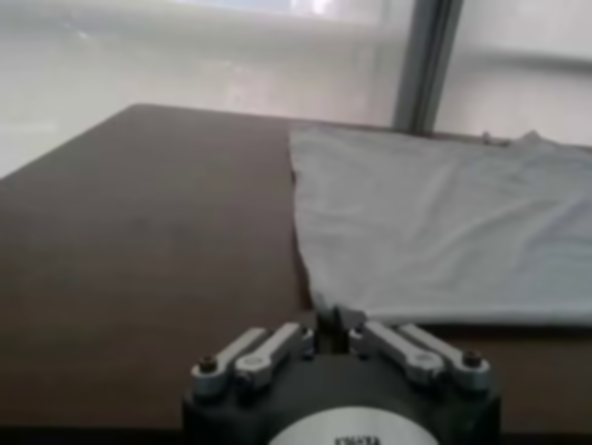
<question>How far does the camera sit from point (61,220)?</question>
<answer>12.5 inches</answer>
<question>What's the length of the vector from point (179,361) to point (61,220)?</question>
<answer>7.3 inches</answer>
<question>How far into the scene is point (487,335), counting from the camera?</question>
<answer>10.0 inches</answer>
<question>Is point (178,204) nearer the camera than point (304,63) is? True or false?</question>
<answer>True</answer>
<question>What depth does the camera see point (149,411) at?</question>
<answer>6.8 inches</answer>
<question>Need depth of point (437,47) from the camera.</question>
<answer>32.4 inches</answer>
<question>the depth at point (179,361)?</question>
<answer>7.8 inches</answer>
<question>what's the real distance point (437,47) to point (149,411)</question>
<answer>34.3 inches</answer>
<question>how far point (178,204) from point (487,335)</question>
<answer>10.6 inches</answer>
